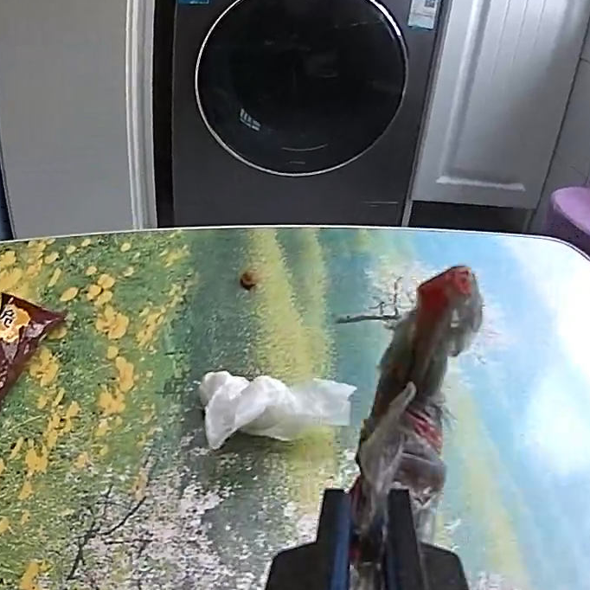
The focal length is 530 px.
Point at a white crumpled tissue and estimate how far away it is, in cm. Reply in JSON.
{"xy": [261, 411], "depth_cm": 23.9}
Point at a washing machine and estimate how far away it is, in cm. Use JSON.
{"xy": [302, 76], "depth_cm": 104.4}
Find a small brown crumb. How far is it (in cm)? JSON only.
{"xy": [246, 279], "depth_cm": 35.6}
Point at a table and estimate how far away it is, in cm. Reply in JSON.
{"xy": [549, 388], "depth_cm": 32.0}
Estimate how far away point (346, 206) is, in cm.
129.5
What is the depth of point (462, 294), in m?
0.132
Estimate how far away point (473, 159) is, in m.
1.345
